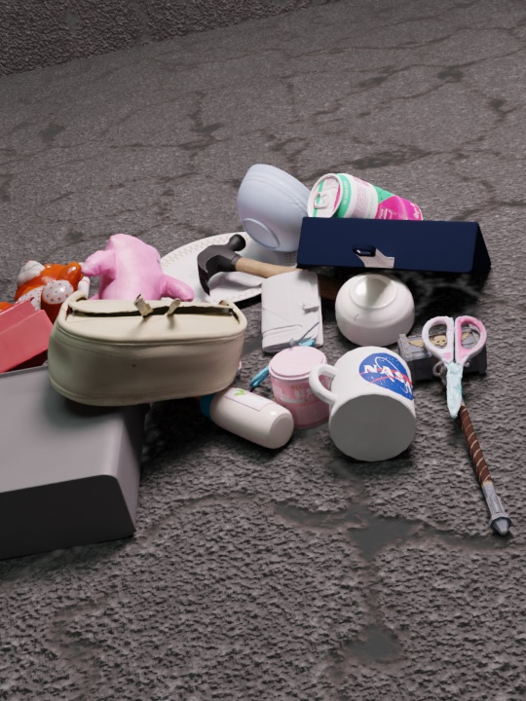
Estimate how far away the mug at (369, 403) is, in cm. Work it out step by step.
Opposite edges: (349, 351), (392, 458)
Real size ≈ 12.5 cm
Size in the image = √((392 - 349)² + (458 - 351)²) = 115 px
Focal length ≈ 890 px
Depth = focal length × real size / size in the image = 890 × 12.5 / 115 = 96.7 cm
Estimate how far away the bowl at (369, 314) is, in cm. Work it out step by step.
Opposite edges: (334, 309), (414, 309)
Real size ≈ 10.4 cm
Size in the image = 414 - 334 = 80 px
Depth = focal length × real size / size in the image = 890 × 10.4 / 80 = 115.7 cm
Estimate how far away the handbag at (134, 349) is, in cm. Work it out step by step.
Opposite edges: (47, 347), (241, 359)
Real size ≈ 22.0 cm
Size in the image = √((241 - 47)² + (359 - 347)²) = 194 px
Depth = focal length × real size / size in the image = 890 × 22.0 / 194 = 100.9 cm
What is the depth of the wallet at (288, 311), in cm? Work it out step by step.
Opposite edges: (292, 271), (292, 346)
Real size ≈ 10.1 cm
Size in the image = 346 - 271 = 75 px
Depth = focal length × real size / size in the image = 890 × 10.1 / 75 = 119.9 cm
